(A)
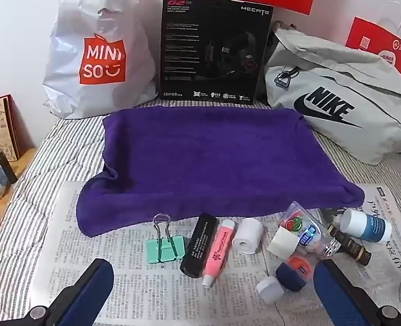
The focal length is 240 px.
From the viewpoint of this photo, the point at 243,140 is 413 mm away.
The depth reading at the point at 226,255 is 254 mm.
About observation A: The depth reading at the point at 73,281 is 210 mm.
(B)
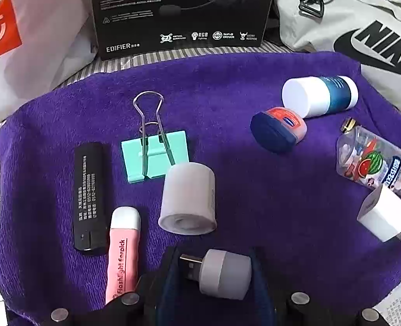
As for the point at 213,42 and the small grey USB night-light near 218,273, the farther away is the point at 213,42.
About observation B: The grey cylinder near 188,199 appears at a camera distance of 116 mm.
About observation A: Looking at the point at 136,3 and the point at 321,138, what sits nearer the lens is the point at 136,3.
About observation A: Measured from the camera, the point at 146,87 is 480 mm away.
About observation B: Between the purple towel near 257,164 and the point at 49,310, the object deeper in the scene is the purple towel near 257,164.
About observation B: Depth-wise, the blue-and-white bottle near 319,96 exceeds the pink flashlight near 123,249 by 61 mm.
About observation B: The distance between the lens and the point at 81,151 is 153 mm.
